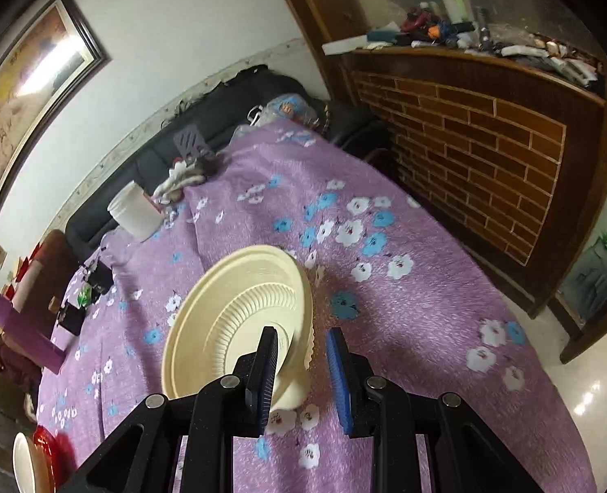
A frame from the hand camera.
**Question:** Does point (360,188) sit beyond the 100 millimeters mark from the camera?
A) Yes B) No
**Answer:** A

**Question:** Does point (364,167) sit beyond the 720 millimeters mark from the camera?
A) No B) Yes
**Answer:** A

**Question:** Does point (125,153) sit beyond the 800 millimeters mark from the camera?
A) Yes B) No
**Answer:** A

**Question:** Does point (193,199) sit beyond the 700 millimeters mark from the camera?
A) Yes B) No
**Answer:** B

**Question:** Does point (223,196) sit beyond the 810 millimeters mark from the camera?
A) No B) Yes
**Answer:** A

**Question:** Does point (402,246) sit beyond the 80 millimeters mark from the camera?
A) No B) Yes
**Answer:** B

